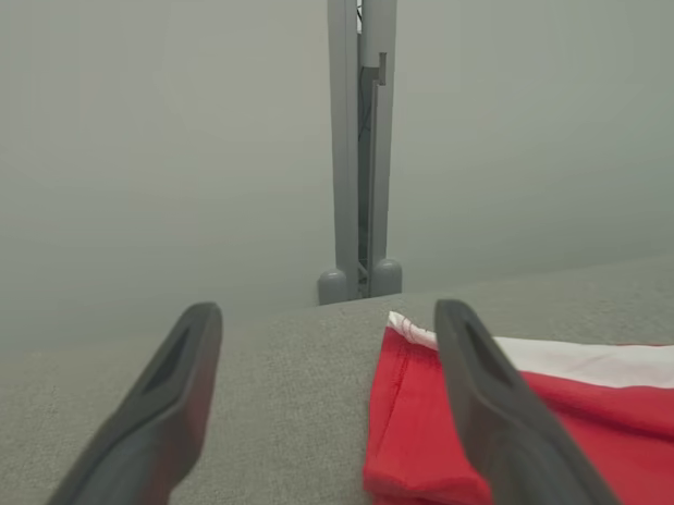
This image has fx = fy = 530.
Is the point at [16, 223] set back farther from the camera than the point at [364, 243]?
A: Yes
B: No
B
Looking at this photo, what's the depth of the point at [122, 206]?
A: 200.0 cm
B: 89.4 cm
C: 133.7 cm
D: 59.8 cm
D
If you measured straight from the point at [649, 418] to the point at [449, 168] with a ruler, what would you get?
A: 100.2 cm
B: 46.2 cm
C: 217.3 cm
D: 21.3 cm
B
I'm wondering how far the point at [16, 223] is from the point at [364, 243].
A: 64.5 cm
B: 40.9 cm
B
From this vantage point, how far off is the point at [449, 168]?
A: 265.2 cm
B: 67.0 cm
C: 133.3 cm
B
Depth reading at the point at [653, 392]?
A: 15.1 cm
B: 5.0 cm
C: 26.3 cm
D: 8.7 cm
C
